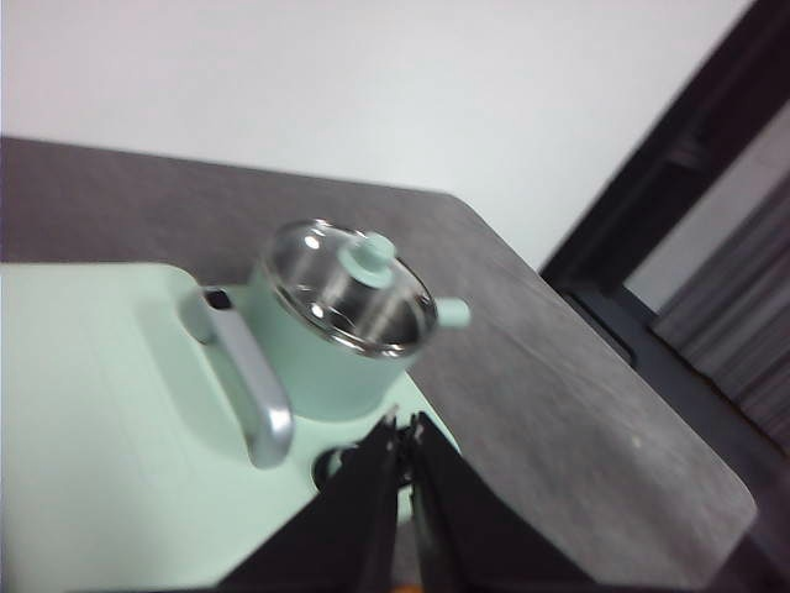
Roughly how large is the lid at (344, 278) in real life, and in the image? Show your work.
Physical size ≈ 15.1 cm
Edges: (282, 227), (421, 342)
Size in pixels = √((421 - 282)² + (342 - 227)²) = 180 px
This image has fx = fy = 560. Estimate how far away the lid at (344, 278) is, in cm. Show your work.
Distance from the camera = focal length · physical size / size in pixels = 560 · 15.1 / 180 = 47.0 cm
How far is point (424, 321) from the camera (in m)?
0.48
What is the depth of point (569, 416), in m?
0.76
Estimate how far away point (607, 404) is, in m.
0.84
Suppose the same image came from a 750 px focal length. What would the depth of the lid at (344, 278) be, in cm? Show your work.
Distance from the camera = focal length · physical size / size in pixels = 750 · 15.1 / 180 = 62.9 cm
